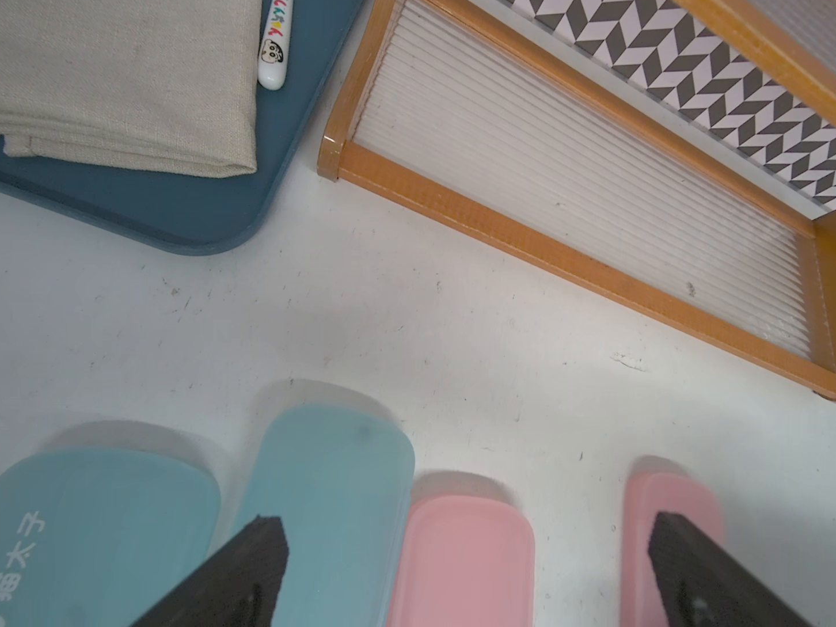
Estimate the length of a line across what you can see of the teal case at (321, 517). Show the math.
Real size: about 8.1 cm
Edge pixels: (241, 502), (402, 534)
Size in pixels = sqrt((402 - 241)^2 + (534 - 502)^2) = 164 px
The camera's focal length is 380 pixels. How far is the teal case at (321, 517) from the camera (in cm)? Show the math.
Distance = focal length * real size / size in pixels = 380 * 8.1 / 164 = 18.8 cm
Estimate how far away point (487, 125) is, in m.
0.314
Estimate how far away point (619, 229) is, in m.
0.337
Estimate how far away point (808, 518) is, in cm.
33.3
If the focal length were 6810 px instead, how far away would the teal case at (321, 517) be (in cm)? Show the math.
Distance = focal length * real size / size in pixels = 6810 * 8.1 / 164 = 336.3 cm
